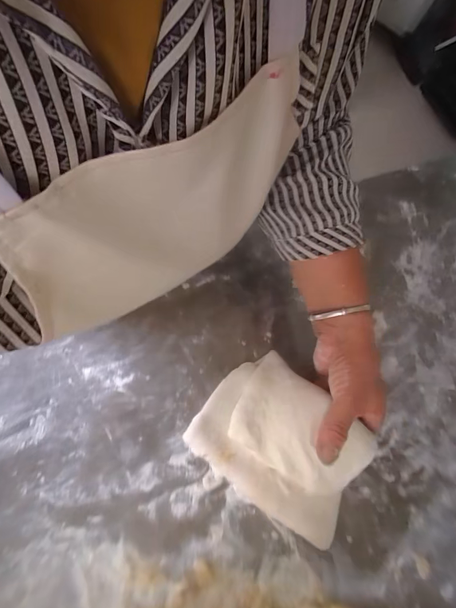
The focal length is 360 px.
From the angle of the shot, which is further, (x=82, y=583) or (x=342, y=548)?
(x=342, y=548)

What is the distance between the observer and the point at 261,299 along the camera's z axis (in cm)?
46.9

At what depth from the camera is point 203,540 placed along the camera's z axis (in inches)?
13.61

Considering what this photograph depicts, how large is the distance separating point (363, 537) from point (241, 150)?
399 mm

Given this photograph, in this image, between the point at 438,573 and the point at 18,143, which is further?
the point at 438,573

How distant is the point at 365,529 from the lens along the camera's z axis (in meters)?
0.379

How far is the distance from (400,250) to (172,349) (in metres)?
0.389

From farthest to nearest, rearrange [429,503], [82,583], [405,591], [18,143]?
[429,503], [405,591], [82,583], [18,143]

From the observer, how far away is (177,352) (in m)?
0.416

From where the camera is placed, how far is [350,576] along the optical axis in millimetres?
358

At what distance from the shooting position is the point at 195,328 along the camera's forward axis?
432mm

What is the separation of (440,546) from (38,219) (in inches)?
19.39

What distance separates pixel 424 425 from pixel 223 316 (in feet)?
0.932

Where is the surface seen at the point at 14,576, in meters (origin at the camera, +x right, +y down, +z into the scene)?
(-0.183, 0.234, 0.305)

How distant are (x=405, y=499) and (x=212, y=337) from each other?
0.936ft

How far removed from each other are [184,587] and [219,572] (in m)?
0.034

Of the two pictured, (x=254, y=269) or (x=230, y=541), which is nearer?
(x=230, y=541)

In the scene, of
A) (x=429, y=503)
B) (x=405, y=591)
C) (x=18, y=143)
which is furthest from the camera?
(x=429, y=503)

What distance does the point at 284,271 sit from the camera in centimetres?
50.3

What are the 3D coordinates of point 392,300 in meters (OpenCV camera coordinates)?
(0.236, -0.005, 0.509)

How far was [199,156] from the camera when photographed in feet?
0.692

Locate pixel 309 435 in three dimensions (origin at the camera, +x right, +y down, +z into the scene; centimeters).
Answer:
(8.1, 13.1, 35.4)

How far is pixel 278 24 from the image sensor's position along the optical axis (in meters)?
0.190
